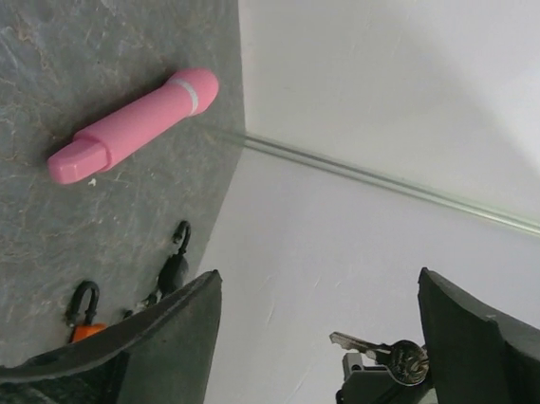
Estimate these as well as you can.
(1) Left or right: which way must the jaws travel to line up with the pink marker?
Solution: left
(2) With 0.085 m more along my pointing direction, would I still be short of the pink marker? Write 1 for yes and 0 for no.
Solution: 1
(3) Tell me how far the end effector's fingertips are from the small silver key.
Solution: 0.039 m
